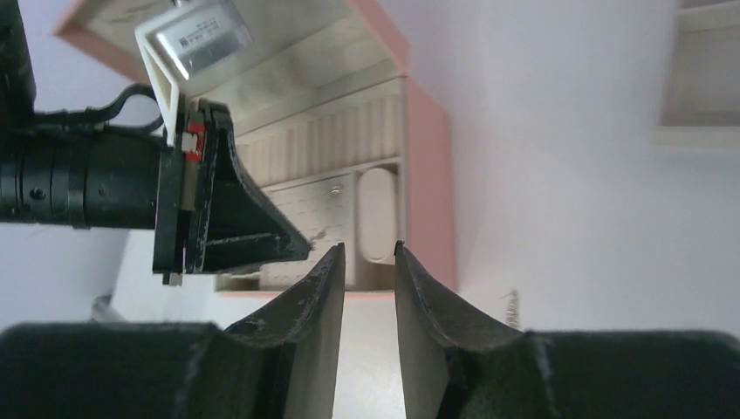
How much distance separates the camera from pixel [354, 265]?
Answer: 29.4 cm
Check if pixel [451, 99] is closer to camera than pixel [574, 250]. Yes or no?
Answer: no
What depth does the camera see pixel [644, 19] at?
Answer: 27.5 cm
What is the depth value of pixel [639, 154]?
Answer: 26.3 cm
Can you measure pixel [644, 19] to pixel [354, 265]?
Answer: 28.3 cm
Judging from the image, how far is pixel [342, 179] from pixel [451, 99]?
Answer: 13.3 cm
